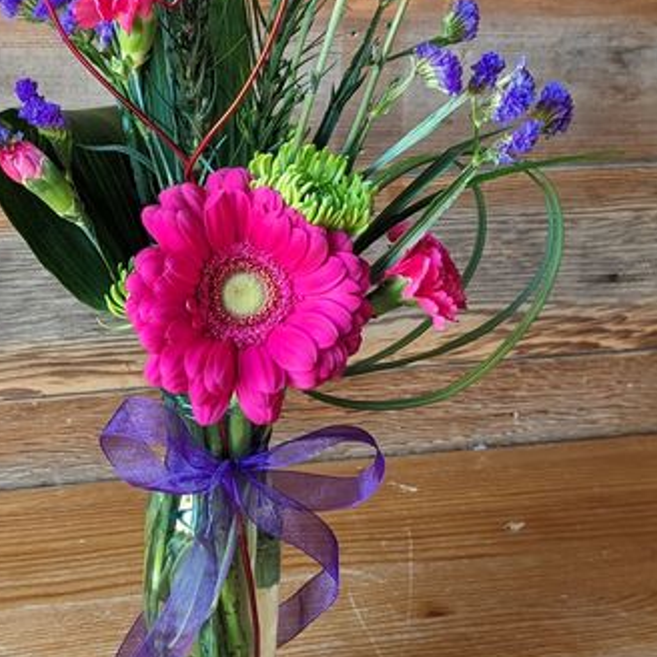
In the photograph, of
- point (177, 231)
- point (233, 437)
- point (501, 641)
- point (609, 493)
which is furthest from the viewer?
point (609, 493)

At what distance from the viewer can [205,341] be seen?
58 cm

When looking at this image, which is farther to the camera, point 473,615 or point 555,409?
point 555,409

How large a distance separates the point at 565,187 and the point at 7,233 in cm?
42

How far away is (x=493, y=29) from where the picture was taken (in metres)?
1.00

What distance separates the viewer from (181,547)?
2.28ft

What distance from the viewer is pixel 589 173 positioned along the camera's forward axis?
1074mm

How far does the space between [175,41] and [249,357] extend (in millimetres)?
138

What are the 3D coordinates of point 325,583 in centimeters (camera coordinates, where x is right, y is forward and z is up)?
(0, 74, -13)

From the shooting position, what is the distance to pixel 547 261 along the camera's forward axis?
0.67 meters

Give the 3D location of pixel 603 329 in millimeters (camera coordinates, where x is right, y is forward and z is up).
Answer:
(215, 1137, 1)

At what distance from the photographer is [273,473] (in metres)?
0.69

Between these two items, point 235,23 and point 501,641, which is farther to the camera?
point 501,641

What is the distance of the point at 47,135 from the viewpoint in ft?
1.99

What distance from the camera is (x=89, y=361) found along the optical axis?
1.02 meters

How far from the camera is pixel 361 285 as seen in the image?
58 cm

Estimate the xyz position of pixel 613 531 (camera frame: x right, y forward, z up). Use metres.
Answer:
(0.20, 1.03, -0.14)

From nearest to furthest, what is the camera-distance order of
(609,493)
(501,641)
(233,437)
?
1. (233,437)
2. (501,641)
3. (609,493)

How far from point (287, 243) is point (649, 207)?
1.97 ft

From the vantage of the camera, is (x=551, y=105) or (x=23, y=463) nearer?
(x=551, y=105)

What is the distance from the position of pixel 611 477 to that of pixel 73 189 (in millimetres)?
612

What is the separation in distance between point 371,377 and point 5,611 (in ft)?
1.09

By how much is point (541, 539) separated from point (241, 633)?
36cm
